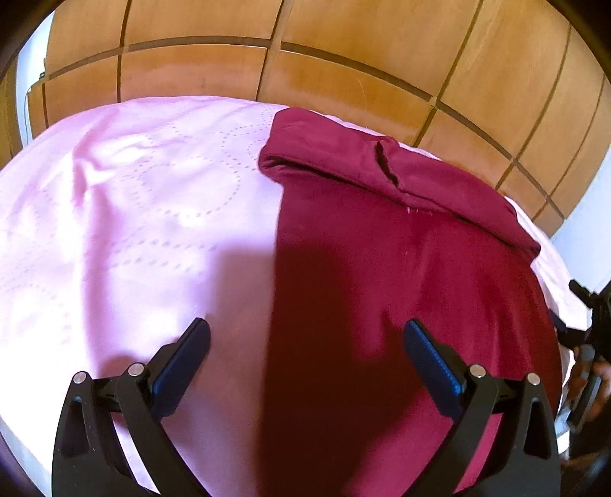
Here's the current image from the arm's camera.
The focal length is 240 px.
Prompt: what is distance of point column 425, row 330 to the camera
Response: about 9.5 centimetres

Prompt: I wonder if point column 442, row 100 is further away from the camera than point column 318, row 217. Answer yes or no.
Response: yes

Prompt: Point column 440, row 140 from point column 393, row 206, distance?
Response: about 50.5 centimetres

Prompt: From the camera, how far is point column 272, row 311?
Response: about 13.1 centimetres

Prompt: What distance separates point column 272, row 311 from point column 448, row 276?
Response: about 14.6 centimetres

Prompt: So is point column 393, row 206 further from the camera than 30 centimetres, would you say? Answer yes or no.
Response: no

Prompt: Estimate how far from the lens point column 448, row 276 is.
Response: about 17.1 centimetres

